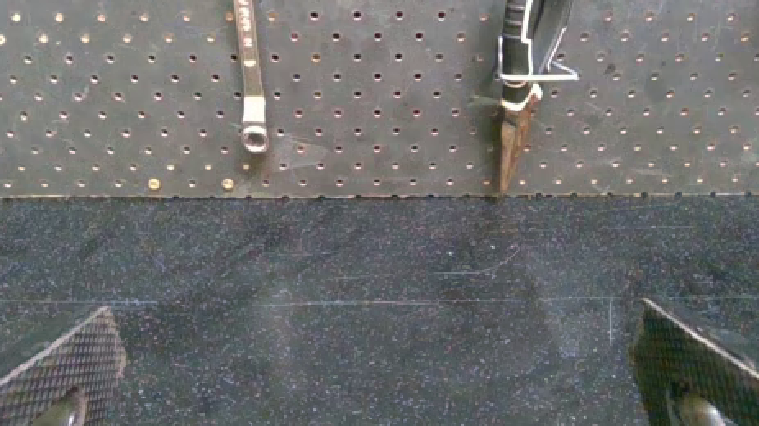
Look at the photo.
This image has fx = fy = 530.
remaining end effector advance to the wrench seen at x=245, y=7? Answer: 240mm
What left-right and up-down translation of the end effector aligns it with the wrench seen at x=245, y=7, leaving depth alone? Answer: left 85mm / up 4mm
